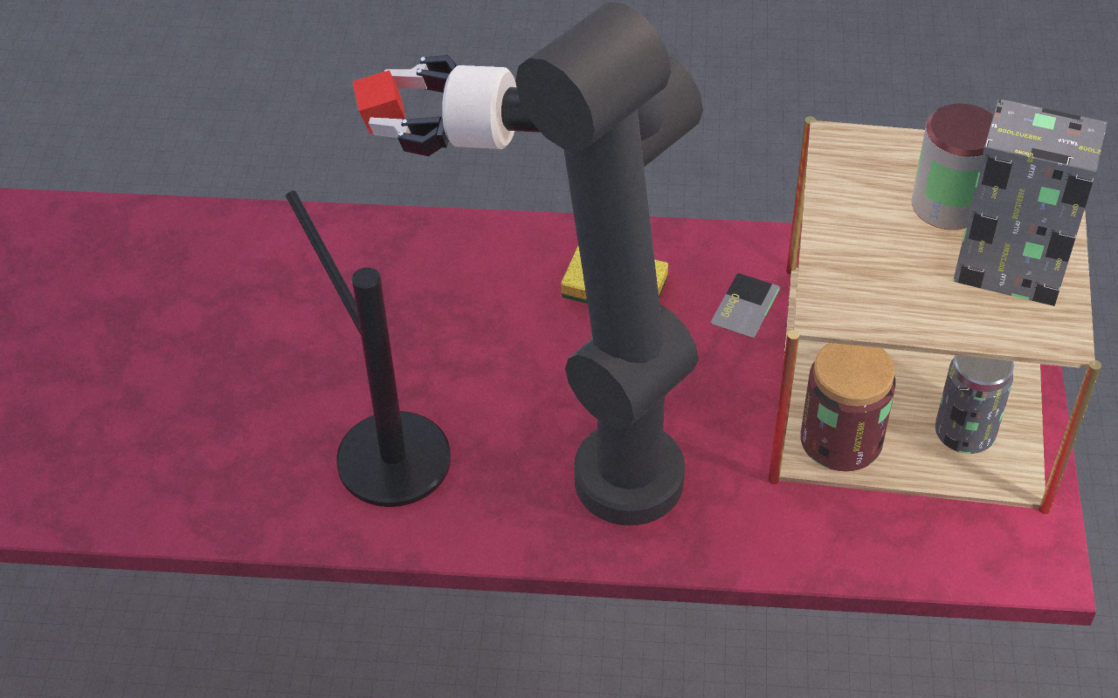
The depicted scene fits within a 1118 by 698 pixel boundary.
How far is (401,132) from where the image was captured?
1679 mm

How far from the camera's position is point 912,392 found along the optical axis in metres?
1.891

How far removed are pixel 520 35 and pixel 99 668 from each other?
150.5cm

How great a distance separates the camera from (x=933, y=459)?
6.010 feet

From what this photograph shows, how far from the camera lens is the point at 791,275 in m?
2.005

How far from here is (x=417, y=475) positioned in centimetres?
182.2

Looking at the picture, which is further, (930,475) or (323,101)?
(323,101)

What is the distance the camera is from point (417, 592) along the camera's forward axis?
254.2 centimetres

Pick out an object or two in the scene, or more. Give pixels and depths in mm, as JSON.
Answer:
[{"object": "block", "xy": [378, 98], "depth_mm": 1698}, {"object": "jar", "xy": [973, 403], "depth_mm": 1765}]

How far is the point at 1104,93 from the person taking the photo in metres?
3.214

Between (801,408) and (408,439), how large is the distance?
0.429m

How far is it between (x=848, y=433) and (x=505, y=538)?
1.214 feet

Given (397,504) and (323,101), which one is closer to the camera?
(397,504)

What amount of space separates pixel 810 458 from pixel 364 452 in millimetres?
476

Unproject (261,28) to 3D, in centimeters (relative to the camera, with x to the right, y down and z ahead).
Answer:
(-58.4, -63.0, 337.8)

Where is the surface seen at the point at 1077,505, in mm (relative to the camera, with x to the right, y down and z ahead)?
(542, 164, 1799)

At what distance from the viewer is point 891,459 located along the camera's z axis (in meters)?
1.833

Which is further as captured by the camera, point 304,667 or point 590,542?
point 304,667
